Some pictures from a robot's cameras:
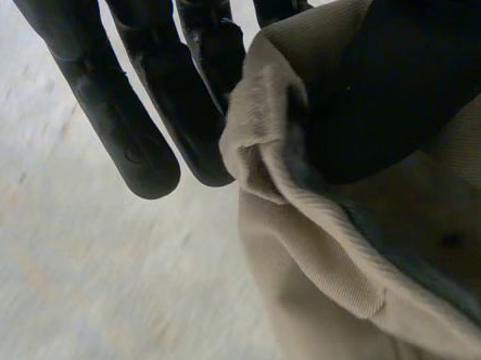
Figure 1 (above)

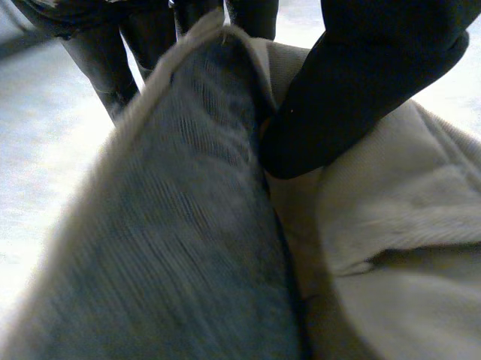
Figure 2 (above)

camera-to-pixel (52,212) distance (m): 0.756
